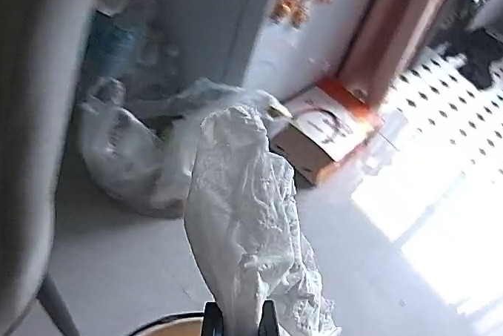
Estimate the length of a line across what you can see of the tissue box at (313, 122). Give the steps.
Physical size ~ 20.1 cm
Opposite edges: (290, 101), (349, 155)
Apparent size = sqrt((349 - 290)**2 + (155 - 101)**2) = 80 px
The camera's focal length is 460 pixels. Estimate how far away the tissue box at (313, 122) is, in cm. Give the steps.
Depth = focal length * physical size / apparent size = 460 * 20.1 / 80 = 115.6 cm
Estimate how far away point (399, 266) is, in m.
1.04
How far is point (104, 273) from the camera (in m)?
0.85
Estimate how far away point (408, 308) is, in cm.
98.0
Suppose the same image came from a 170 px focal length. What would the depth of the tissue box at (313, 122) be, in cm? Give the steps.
Depth = focal length * physical size / apparent size = 170 * 20.1 / 80 = 42.7 cm
